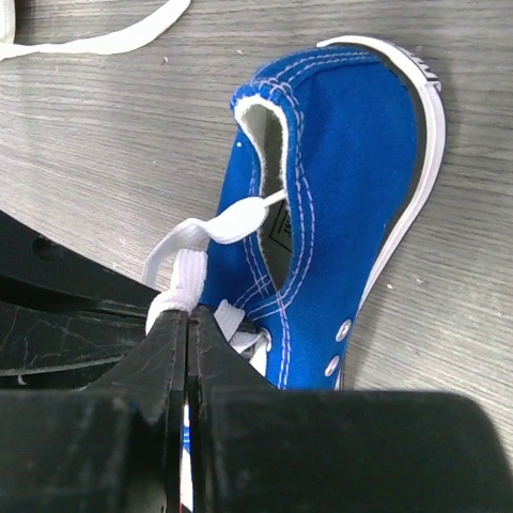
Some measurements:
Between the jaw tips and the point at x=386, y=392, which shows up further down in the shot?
the point at x=386, y=392
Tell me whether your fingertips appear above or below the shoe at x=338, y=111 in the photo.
below
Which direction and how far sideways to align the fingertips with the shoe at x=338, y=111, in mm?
right: 41
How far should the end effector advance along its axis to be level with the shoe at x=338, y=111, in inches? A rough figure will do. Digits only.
1
